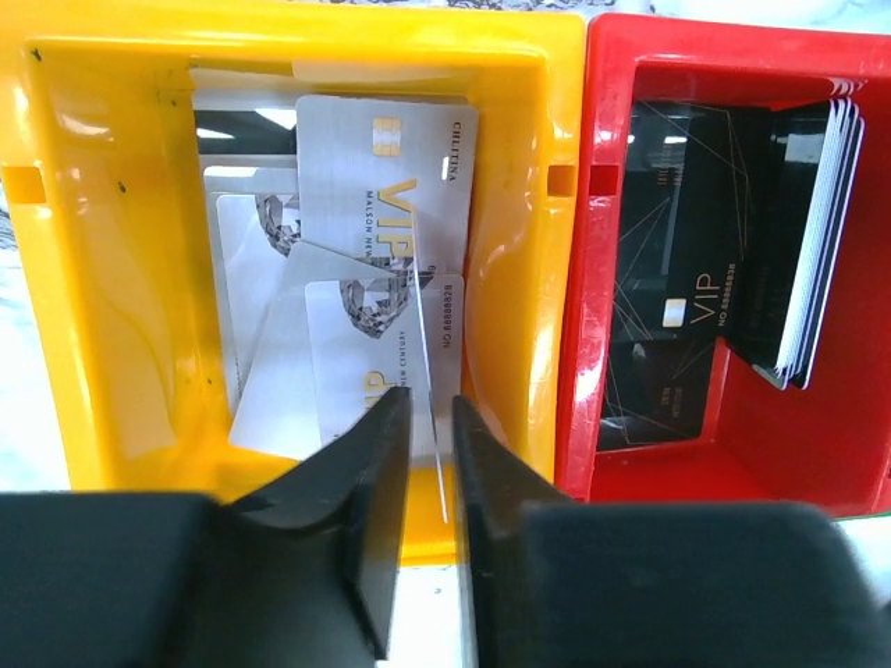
Input: tcp to the yellow bin at (112, 279) along the approach axis, how far
Output: 1.2 centimetres.
Input: How far does the hand have to reach forward to get level with the red bin at (585, 279)?
Output: 1.5 centimetres.
Input: Left or right of the claw is the yellow bin at (112, 279)?
A) left
B) right
Output: A) left
Input: Whether the red bin at (585, 279) is to the gripper's right.
A) Yes
B) No
Output: A) Yes
